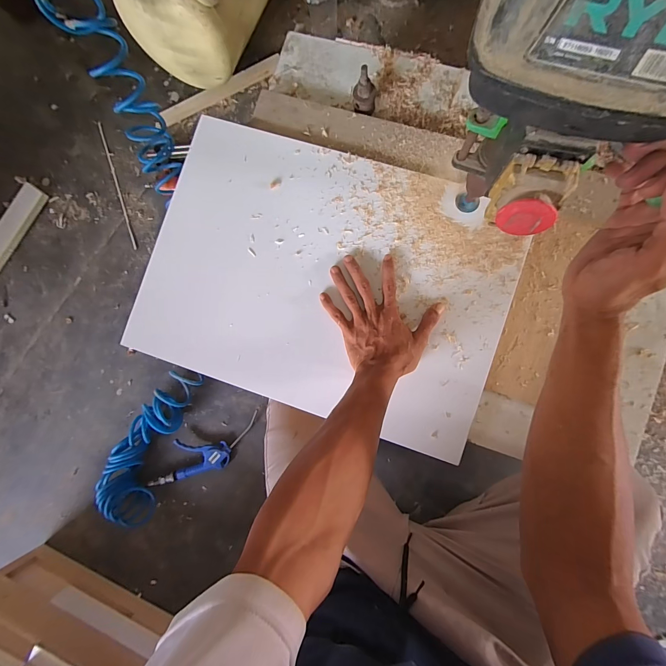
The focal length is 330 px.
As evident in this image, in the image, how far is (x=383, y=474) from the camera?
2.351 ft

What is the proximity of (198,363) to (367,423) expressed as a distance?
0.951 feet

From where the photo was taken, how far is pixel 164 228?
1.743 ft

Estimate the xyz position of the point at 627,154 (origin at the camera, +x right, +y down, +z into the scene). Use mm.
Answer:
(232, -140, 260)

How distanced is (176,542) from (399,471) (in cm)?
54.2

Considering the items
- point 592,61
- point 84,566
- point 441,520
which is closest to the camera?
point 592,61

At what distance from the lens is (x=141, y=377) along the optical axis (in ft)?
2.597

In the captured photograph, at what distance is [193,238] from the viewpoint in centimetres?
52.2

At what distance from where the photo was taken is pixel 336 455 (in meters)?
0.321

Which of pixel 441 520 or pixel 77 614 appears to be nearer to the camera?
pixel 441 520

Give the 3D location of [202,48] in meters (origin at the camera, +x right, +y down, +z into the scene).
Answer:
(-0.242, -0.527, 0.613)

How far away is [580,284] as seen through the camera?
29.8cm

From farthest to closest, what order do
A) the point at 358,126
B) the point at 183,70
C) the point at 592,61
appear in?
1. the point at 183,70
2. the point at 358,126
3. the point at 592,61

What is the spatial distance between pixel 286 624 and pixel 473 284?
1.449ft

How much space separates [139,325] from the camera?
0.526m

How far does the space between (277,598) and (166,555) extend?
728 millimetres

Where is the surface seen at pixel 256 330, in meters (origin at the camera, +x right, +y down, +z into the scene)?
(-0.119, -0.004, 0.515)

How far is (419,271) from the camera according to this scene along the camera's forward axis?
49.2 cm

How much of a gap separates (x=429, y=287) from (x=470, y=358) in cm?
11.8

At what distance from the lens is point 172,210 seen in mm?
531

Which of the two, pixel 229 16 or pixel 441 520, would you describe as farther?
pixel 229 16

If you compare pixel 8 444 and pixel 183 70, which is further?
pixel 8 444

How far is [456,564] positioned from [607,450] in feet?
0.825
